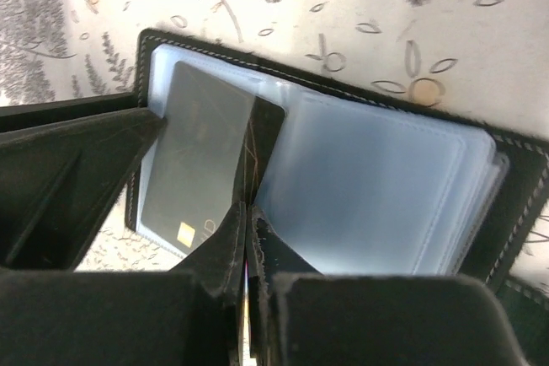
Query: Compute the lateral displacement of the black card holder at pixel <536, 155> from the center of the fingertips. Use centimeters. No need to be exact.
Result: 8 to the right
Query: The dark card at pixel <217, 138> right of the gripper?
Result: no
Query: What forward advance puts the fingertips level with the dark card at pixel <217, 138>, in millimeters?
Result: 25
